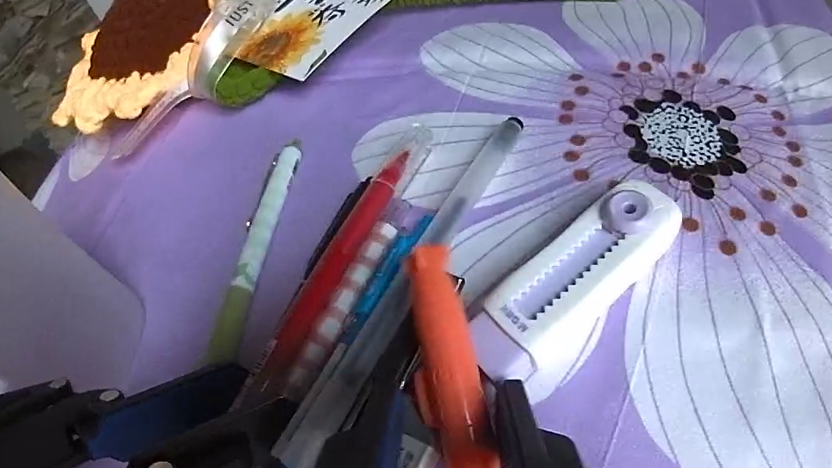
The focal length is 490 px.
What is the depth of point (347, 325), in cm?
14.8
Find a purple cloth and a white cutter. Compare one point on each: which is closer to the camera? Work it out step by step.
Purple cloth: at (768, 440), depth ≈ 10.5 cm
White cutter: at (579, 267), depth ≈ 13.4 cm
Depths: 10.5 < 13.4
Closer to the camera: purple cloth
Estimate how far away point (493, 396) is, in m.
0.125
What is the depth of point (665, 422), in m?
0.117
